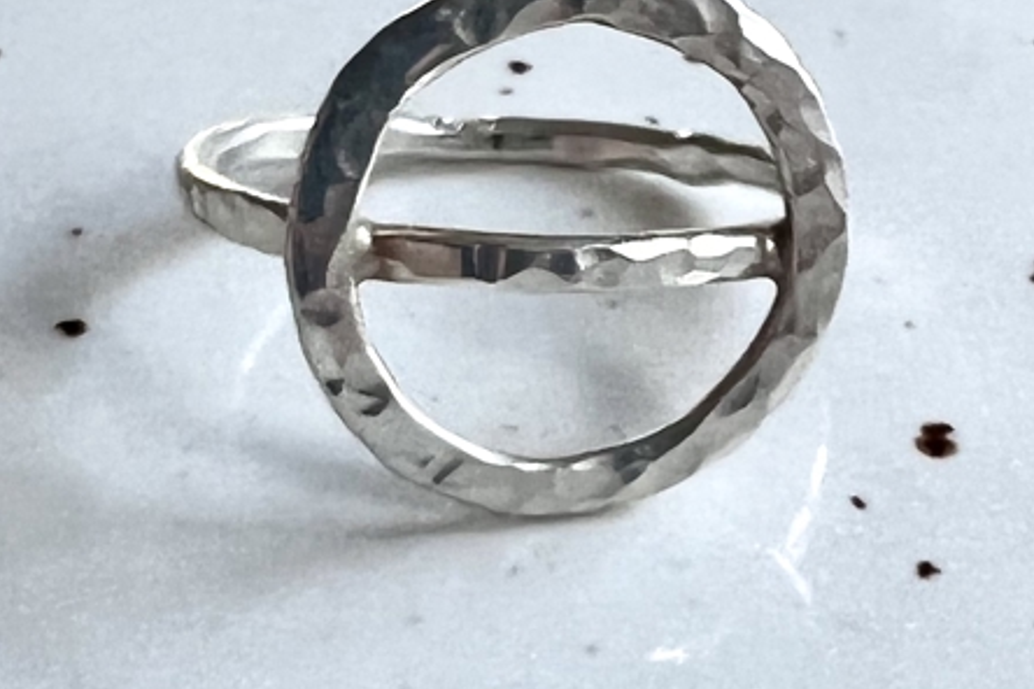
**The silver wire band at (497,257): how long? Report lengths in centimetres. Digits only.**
2.0

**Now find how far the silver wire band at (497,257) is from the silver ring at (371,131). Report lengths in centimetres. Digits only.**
0.6

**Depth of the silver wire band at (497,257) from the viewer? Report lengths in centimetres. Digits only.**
13.1

